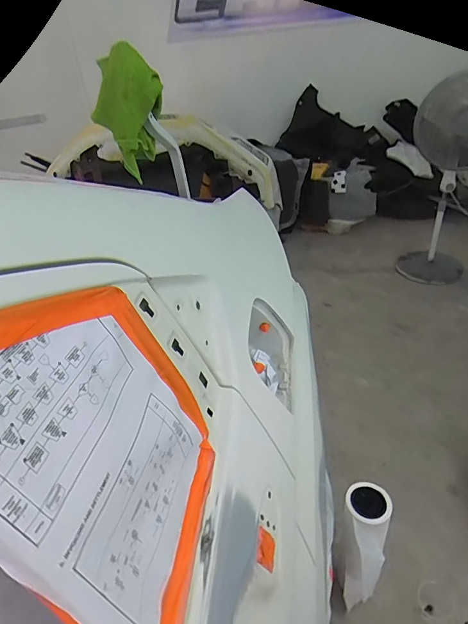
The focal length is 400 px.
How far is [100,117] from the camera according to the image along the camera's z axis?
0.779 m

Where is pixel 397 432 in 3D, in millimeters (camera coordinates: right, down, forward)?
(741, 547, 1809)

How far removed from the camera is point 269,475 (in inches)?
19.53

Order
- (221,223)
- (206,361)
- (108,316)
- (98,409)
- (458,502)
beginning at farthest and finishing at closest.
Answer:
1. (458,502)
2. (221,223)
3. (206,361)
4. (108,316)
5. (98,409)

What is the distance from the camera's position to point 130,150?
0.767 metres

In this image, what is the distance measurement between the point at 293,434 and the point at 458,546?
120.9 centimetres

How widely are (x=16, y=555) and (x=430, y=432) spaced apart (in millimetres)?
1883

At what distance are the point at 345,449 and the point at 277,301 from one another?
3.448 ft

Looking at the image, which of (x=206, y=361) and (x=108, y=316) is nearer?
(x=108, y=316)

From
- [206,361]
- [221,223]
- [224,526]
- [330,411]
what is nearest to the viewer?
[224,526]

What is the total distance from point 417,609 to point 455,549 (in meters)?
0.278

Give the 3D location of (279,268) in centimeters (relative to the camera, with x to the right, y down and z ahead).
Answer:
(11.6, -11.1, 100.8)

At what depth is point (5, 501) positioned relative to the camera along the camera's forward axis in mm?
220

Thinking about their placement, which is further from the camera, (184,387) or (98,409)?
(184,387)

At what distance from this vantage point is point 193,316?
1.696ft

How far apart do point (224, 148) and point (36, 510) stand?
2703 millimetres

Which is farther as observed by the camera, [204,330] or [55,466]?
[204,330]

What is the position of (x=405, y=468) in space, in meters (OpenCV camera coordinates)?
(0.676, 0.615, 1.575)

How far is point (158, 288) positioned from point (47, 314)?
170 mm

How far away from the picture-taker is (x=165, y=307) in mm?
448

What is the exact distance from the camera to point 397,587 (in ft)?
4.119

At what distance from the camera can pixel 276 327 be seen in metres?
0.760

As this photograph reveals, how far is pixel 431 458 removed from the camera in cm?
156.8
